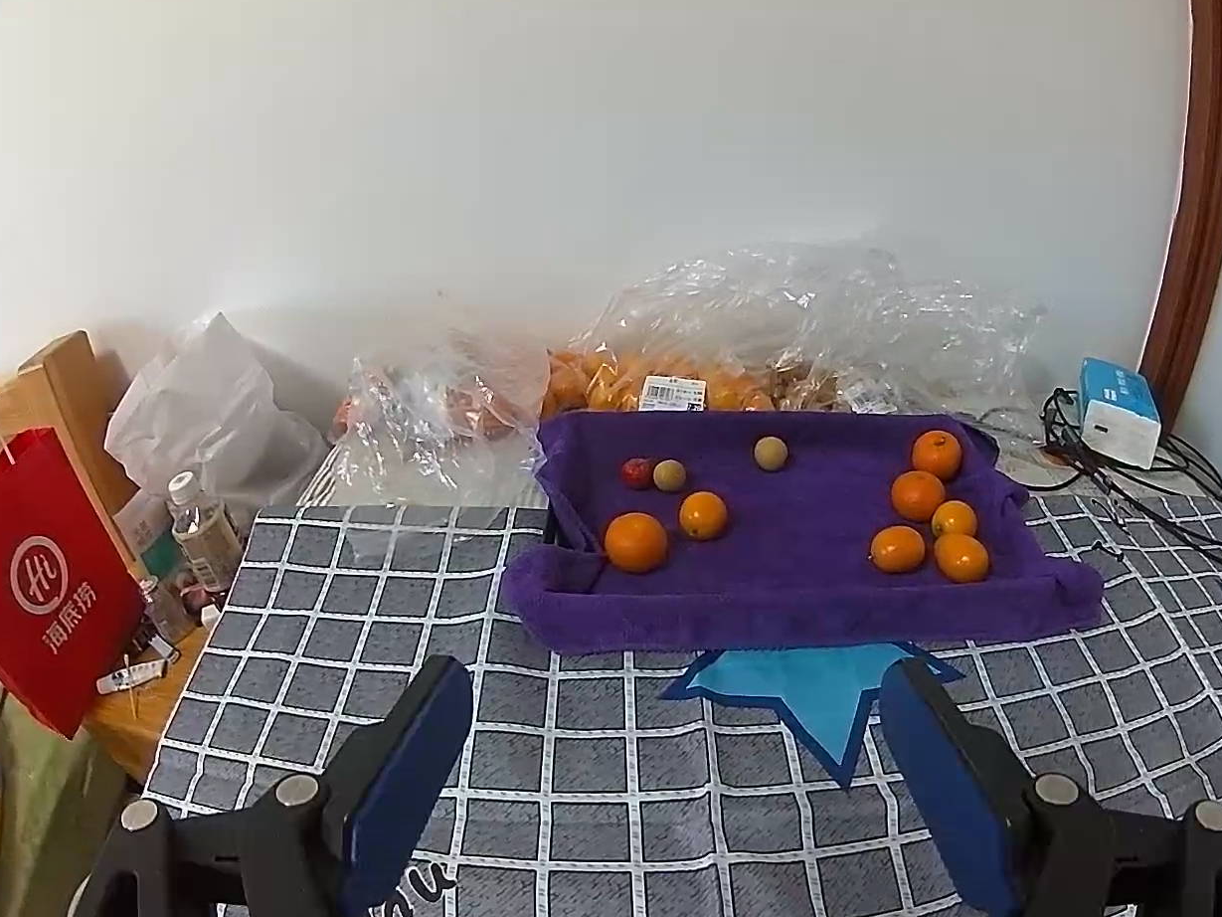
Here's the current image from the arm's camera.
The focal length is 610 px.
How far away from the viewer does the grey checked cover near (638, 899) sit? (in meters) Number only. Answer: 0.225
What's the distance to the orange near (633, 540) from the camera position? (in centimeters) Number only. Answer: 38.0
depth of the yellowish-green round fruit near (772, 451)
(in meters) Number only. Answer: 0.473
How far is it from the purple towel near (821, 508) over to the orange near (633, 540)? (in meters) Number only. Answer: 0.149
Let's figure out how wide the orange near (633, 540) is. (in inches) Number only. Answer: 1.6
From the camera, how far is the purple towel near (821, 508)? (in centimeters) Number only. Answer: 44.3
